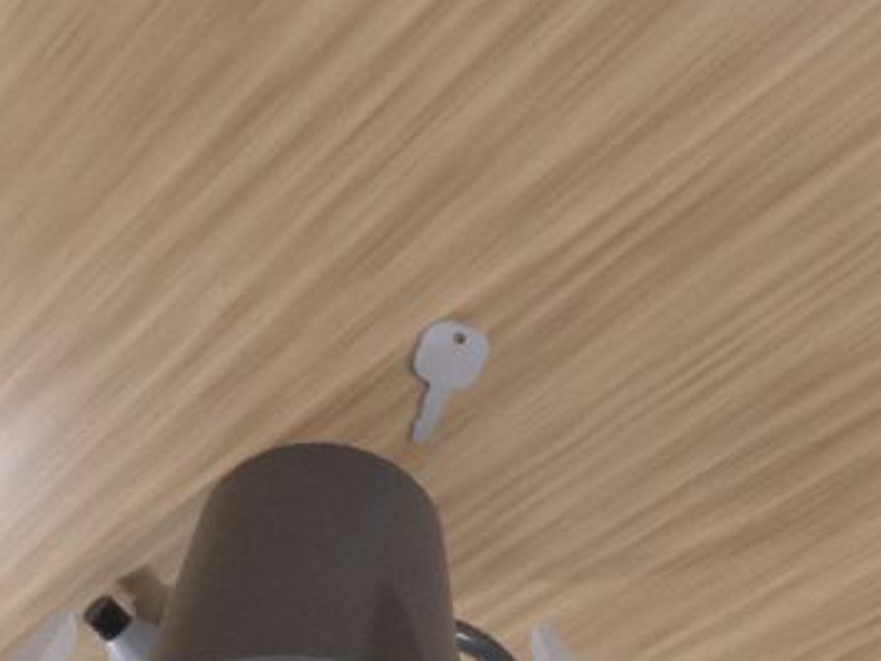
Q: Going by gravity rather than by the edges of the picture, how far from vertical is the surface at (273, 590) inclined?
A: About 0 degrees.
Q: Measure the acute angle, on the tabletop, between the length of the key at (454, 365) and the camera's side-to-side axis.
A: About 69 degrees.
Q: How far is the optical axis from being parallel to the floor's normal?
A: About 23 degrees.
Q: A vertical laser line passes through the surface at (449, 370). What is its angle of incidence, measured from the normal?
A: About 0 degrees.
